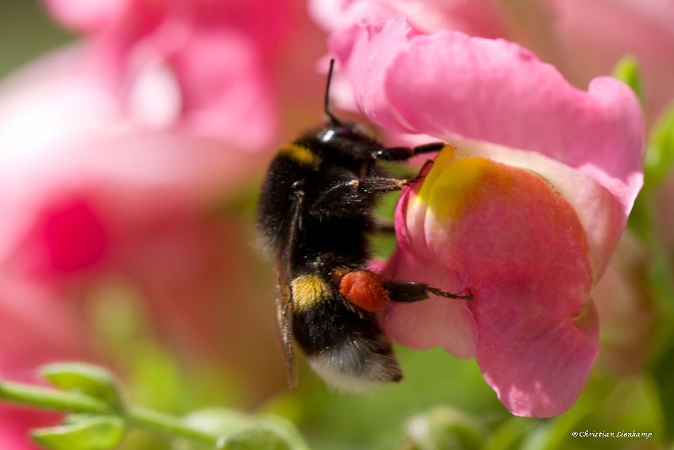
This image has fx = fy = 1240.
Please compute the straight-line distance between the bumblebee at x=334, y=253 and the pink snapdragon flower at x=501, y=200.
1.6 cm
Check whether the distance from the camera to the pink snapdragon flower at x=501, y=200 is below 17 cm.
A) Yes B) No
A) Yes
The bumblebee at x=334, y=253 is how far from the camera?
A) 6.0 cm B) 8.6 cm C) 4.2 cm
B) 8.6 cm
